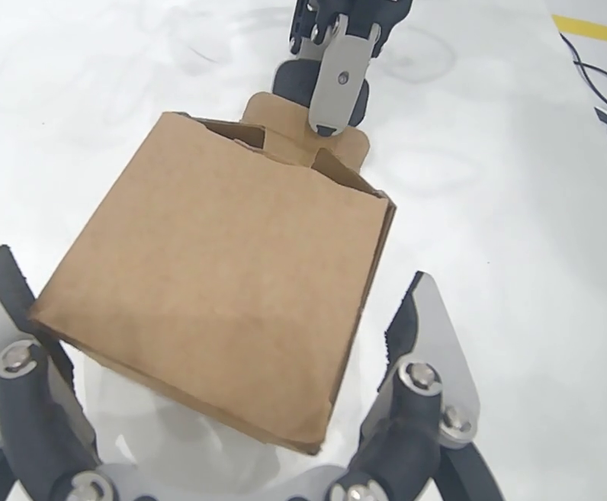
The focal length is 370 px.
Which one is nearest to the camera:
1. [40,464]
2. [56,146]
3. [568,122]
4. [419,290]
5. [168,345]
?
[40,464]

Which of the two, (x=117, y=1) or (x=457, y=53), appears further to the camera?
(x=457, y=53)

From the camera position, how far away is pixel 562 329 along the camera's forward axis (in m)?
0.217

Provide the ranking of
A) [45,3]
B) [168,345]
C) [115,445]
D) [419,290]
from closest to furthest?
[168,345] → [419,290] → [115,445] → [45,3]

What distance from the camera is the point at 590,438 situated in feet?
0.634

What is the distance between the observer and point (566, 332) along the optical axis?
21.7 cm

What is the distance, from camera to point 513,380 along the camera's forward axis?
196mm

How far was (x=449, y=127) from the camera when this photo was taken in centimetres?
26.6

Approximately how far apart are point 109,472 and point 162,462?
0.324 feet

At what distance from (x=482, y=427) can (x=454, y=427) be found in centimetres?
11.8

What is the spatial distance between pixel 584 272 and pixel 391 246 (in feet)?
0.388

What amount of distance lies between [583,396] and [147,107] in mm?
286

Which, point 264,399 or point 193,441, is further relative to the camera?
point 193,441

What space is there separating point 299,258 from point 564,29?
1.852 metres

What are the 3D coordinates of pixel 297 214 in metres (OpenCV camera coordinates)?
(-0.002, -0.010, 0.109)

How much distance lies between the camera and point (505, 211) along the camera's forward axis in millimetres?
244

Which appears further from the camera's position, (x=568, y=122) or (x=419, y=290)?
(x=568, y=122)

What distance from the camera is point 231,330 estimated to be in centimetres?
8.8

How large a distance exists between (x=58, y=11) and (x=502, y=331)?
1.151 ft

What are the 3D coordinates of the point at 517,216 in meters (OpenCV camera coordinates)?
(0.127, -0.020, 0.245)

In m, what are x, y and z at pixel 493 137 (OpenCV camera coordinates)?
(0.127, -0.076, 0.271)

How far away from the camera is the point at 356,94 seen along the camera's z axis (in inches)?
7.91

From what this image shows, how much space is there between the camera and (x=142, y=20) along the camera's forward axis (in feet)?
0.797
